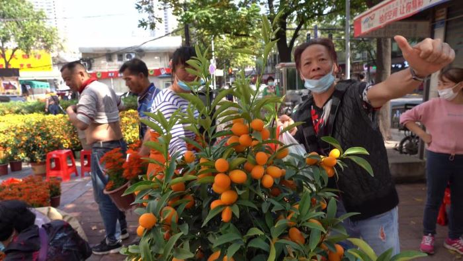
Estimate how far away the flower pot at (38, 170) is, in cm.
631.6
